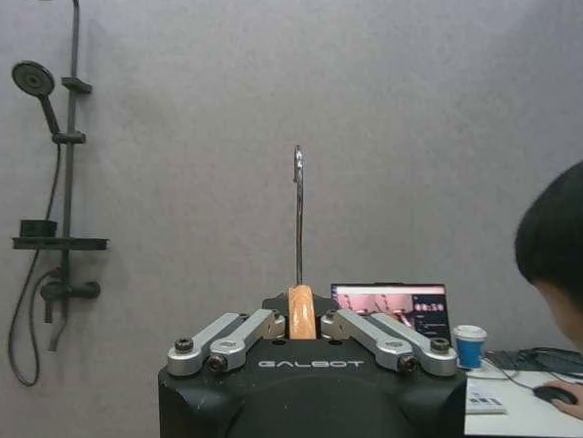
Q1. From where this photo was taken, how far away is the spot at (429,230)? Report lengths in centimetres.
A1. 108.1 cm

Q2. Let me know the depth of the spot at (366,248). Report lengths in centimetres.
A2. 108.8 cm

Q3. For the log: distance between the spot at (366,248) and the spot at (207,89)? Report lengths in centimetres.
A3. 74.6 cm

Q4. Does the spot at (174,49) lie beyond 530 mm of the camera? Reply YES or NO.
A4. YES

